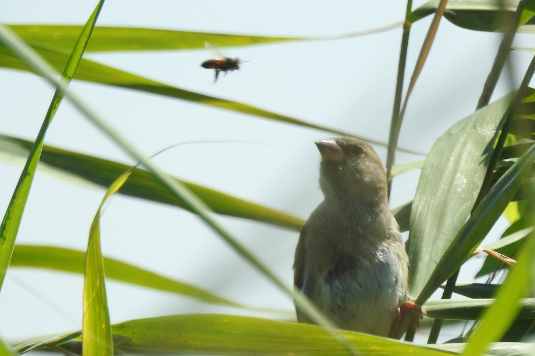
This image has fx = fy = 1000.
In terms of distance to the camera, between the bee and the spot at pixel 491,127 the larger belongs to the bee.
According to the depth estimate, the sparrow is 17.4 inches from the camera.
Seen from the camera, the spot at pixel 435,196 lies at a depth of 13.0 inches.
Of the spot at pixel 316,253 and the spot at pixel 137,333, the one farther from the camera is the spot at pixel 316,253.
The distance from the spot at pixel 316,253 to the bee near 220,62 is 4.1 inches.
